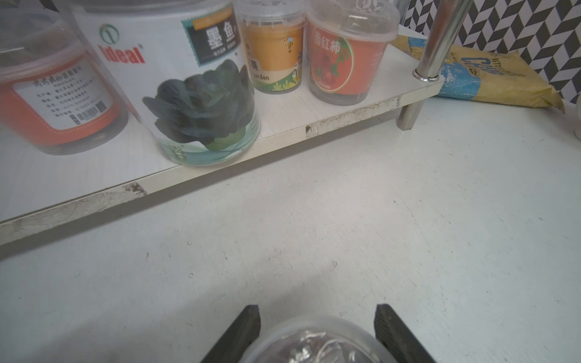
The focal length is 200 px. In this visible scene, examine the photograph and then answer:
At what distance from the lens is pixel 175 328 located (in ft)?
0.492

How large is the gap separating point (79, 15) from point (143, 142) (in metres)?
0.096

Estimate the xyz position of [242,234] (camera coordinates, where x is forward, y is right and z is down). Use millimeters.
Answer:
(193, -62, 37)

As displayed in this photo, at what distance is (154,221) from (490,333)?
300 mm

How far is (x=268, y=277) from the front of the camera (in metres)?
0.172

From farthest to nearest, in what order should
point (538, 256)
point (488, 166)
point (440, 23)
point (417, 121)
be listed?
point (417, 121) → point (488, 166) → point (440, 23) → point (538, 256)

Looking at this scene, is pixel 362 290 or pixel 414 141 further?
pixel 414 141

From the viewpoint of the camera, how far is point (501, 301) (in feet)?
0.546

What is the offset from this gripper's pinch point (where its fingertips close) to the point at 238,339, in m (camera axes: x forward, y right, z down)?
(-0.021, -0.025, -0.001)

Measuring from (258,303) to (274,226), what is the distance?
6.4 centimetres

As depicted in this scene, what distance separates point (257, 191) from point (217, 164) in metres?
0.062

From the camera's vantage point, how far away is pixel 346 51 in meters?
0.170

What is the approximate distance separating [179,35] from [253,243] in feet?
0.481

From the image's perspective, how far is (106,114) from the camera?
6.34 inches

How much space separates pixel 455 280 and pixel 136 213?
303 mm

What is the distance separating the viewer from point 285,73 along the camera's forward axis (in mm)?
203

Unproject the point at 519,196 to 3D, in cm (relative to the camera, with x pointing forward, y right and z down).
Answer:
(22.9, 23.8, 0.1)

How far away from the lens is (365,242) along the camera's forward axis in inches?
7.55

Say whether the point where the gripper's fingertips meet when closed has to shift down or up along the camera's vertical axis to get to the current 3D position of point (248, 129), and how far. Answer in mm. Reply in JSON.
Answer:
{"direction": "up", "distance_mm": 98}

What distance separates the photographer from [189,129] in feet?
0.427

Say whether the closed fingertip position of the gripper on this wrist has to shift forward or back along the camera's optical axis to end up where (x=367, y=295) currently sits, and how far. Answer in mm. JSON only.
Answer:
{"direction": "forward", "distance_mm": 70}

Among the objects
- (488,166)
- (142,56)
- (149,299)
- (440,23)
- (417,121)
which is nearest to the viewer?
(142,56)

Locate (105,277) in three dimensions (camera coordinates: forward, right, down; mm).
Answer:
(169, -169, 65)

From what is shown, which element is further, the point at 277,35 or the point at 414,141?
the point at 414,141

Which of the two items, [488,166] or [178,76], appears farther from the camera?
[488,166]

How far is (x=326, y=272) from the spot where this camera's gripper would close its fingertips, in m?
0.083

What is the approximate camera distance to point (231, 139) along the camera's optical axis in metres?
0.150
